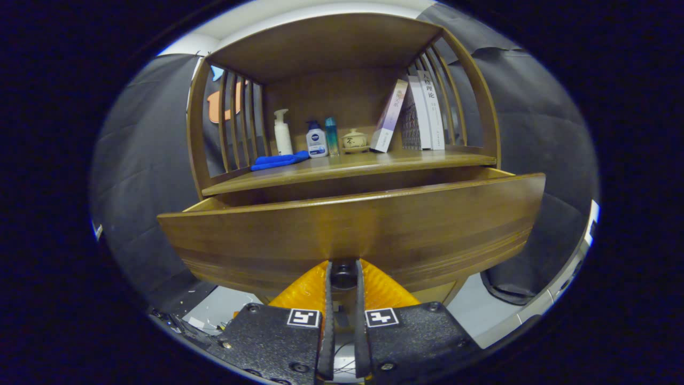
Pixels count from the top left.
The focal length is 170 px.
Depth estimate for the countertop at (374, 163), please. Round it. Use a full sentence.
The camera is separated from the countertop at (374, 163) by 24 cm.

Tell me how far into the scene the small lidded jar at (354, 141) sits, measured from the camera. Round it. Use a full sentence.
The small lidded jar at (354, 141) is at a depth of 47 cm.

Determine whether the white pump bottle at (282, 132) is positioned at a distance of less than 30 cm from the camera.
Nope

Could you check which is nearer to the camera, the wooden drawer at (352, 235) or the blue-capped bottle at (316, 140)? Use a full sentence.
In this photo, of the wooden drawer at (352, 235) and the blue-capped bottle at (316, 140), the one closer to the camera is the wooden drawer.

The spot at pixel (256, 105) vs the spot at pixel (451, 162): is the first one nearer the camera?
Nope

What depth would a depth sensor at the camera report for the blue cloth at (279, 160)? Round it. Use a full sentence.
Seen from the camera, the blue cloth at (279, 160) lies at a depth of 43 cm.

Give me the depth of the spot at pixel (403, 274). Round it. Use a full sentence.
The spot at pixel (403, 274) has a depth from the camera of 15 cm.

